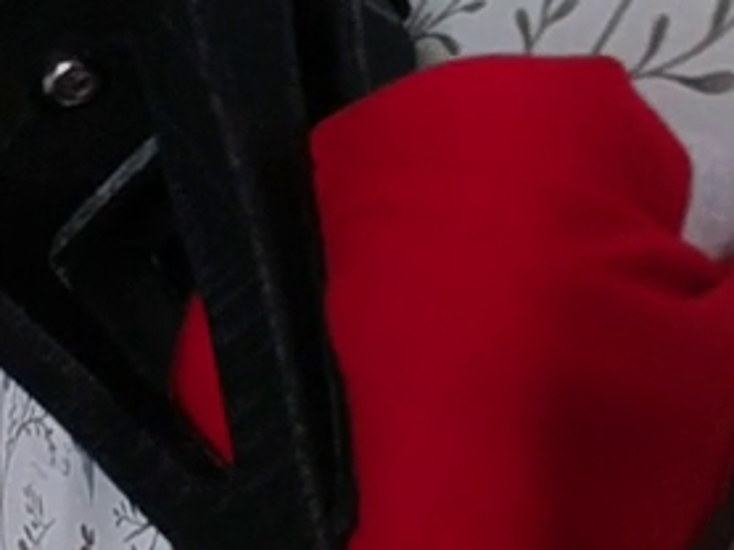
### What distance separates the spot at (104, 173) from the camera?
about 110 millimeters

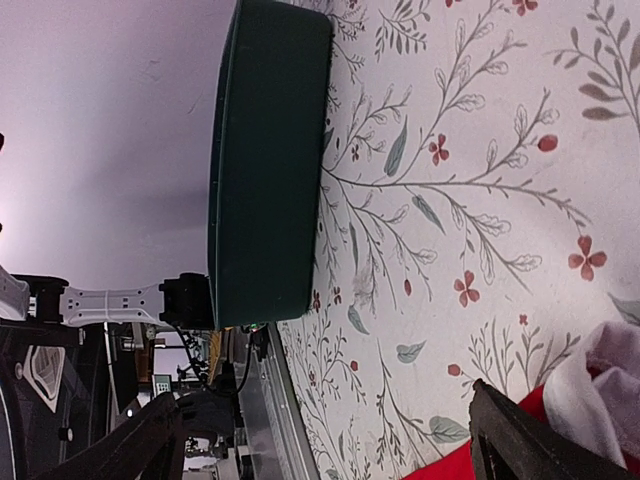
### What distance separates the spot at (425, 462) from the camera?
about 140 millimeters

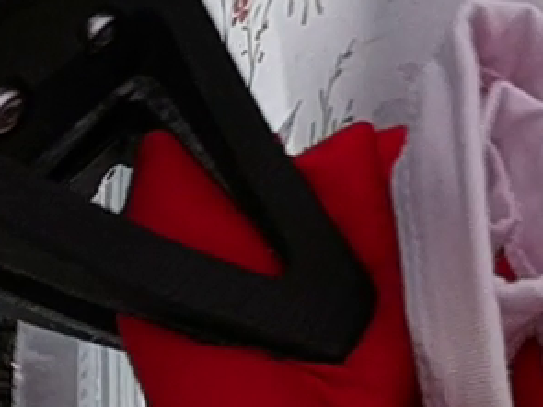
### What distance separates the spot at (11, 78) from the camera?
about 83 millimeters

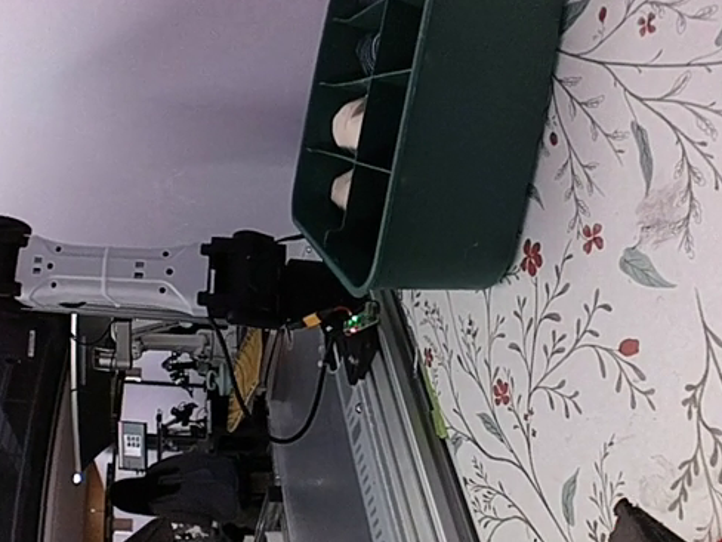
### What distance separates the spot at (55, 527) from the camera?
about 3892 millimeters

